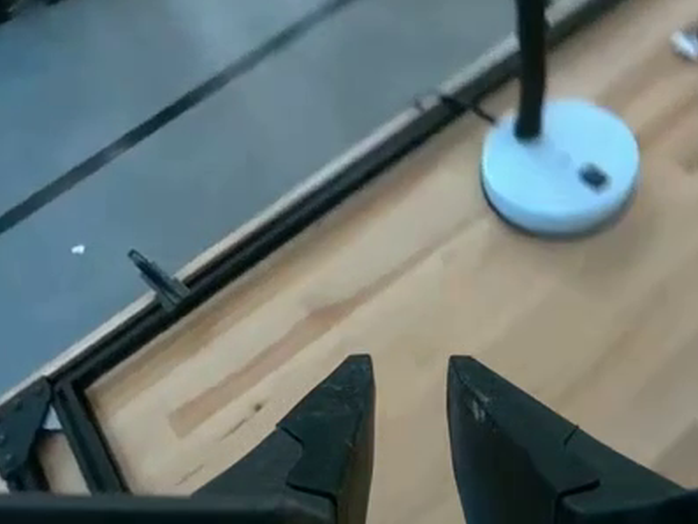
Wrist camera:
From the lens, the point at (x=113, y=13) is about 2.37 m away.
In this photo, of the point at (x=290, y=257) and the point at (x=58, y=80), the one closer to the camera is the point at (x=290, y=257).
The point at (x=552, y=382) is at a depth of 0.41 m.
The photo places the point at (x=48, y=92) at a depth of 2.20 m.
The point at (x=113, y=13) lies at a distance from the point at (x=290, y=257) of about 2.30 m.
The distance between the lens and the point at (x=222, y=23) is 2.17 m.
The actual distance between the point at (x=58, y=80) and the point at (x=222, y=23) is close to 0.67 m.
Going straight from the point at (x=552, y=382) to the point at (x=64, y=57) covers 2.44 m.
